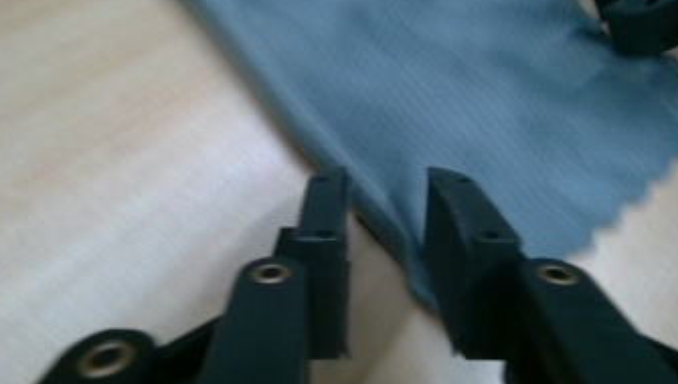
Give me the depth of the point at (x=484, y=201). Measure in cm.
8.5 centimetres
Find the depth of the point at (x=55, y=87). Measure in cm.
13.6 centimetres
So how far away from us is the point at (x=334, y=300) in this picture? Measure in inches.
3.0 inches
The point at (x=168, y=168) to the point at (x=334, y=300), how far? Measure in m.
0.078 metres
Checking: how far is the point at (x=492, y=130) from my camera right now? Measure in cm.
14.2 centimetres
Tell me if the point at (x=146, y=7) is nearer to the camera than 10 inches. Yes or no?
yes
